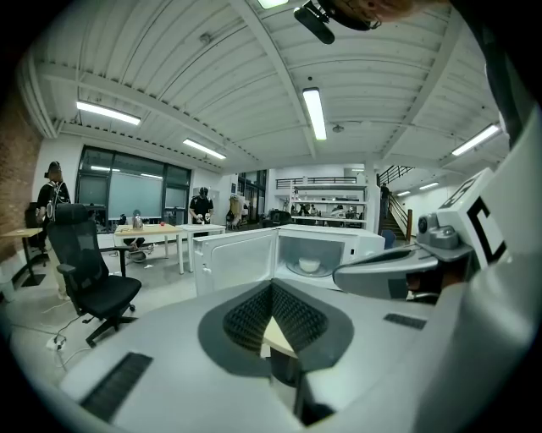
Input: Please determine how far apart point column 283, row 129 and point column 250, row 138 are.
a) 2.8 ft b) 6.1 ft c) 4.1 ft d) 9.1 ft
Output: a) 2.8 ft
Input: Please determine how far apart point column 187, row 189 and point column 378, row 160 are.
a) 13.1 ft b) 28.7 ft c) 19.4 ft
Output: c) 19.4 ft
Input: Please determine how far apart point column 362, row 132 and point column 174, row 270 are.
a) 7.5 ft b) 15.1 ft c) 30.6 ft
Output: b) 15.1 ft
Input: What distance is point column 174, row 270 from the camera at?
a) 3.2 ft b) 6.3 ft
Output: b) 6.3 ft
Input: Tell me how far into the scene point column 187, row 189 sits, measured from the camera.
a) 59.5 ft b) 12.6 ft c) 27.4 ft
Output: b) 12.6 ft
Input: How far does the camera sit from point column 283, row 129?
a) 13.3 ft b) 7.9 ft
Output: b) 7.9 ft
